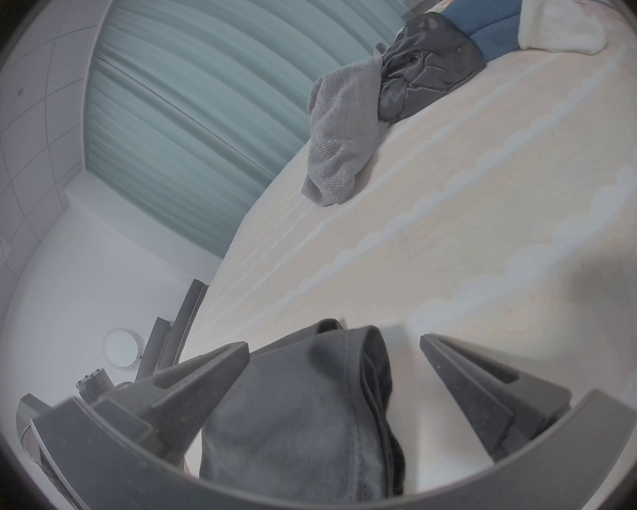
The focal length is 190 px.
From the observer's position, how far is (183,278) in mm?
2171

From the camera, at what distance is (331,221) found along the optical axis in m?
0.23

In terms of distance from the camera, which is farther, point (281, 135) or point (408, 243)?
point (281, 135)

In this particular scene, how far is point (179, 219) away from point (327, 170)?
2.55m

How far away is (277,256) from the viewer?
32.5 centimetres

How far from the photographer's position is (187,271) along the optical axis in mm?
2192

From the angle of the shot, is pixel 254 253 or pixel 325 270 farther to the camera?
pixel 254 253

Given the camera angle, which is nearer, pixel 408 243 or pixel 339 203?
pixel 408 243

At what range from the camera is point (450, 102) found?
14.9 centimetres

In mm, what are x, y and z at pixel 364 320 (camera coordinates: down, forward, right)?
(44, 120, 30)

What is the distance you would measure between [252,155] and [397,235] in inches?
63.53

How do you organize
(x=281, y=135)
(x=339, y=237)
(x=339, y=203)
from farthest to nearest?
(x=281, y=135)
(x=339, y=203)
(x=339, y=237)

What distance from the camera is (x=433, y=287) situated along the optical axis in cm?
9.3

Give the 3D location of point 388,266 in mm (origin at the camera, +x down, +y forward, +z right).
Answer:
(8, 127, 49)

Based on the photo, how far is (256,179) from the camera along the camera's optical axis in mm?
1567

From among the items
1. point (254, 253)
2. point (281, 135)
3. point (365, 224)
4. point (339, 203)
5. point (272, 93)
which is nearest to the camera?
point (365, 224)

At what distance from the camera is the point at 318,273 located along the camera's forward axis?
193 millimetres

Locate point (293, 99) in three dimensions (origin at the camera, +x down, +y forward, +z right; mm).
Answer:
(-1051, 1047, -186)

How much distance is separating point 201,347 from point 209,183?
5.409 ft

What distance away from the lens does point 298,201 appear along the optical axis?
401 millimetres

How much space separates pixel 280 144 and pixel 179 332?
2.27 metres

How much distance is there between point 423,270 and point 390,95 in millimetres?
251

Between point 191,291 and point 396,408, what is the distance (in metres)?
2.69
